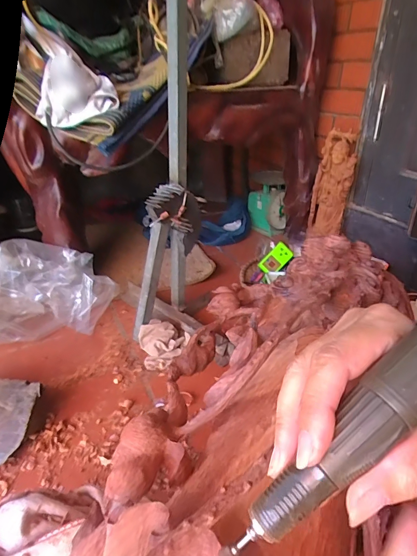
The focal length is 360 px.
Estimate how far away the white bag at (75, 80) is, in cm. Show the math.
Edge pixels: (53, 33), (53, 127)
Real size ≈ 16.9 cm
Size in the image = 127 - 33 = 94 px
Distance = focal length * real size / size in the image = 360 * 16.9 / 94 = 64.7 cm
